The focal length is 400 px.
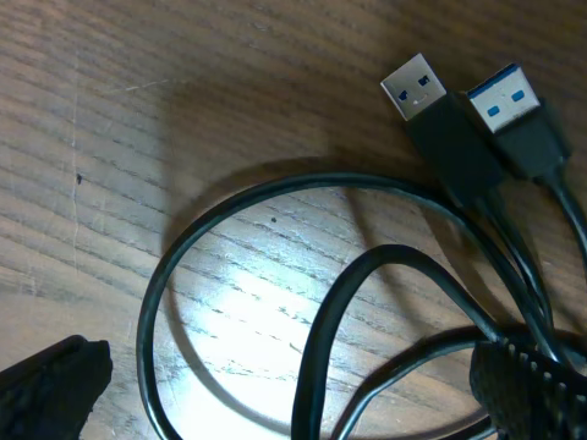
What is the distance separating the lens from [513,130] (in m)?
0.095

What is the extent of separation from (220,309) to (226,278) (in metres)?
0.012

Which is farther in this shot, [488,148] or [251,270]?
[251,270]

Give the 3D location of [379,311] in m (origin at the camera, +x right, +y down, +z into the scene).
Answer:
(0.027, 0.029, 0.126)

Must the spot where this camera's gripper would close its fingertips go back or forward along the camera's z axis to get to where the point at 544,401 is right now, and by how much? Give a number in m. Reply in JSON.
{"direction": "back", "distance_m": 0.019}

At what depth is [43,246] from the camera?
12.3 cm

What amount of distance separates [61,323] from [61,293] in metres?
0.011

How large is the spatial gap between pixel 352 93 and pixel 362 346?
0.079 metres

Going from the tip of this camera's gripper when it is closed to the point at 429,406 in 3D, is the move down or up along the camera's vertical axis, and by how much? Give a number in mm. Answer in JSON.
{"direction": "down", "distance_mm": 30}

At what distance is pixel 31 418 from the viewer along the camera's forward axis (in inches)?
2.94

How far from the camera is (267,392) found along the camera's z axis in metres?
0.137

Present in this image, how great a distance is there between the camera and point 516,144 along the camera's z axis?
0.318 feet

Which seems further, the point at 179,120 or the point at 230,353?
the point at 230,353

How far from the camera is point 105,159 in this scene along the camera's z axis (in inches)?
4.51

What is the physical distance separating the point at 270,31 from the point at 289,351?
97 millimetres

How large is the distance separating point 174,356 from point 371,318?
6.7 cm

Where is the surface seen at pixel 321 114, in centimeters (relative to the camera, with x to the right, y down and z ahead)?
(0.7, -2.9, 10.9)

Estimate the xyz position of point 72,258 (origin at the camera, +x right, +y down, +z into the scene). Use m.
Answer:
(-0.070, 0.012, 0.124)

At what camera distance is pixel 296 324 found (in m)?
0.128

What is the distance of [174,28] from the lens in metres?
0.104

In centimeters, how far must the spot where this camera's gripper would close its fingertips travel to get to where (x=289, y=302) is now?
3.2

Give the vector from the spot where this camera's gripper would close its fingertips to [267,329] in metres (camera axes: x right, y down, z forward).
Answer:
(-0.007, 0.002, 0.034)

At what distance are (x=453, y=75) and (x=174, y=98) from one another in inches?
2.96

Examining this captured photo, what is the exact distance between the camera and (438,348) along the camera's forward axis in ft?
0.421
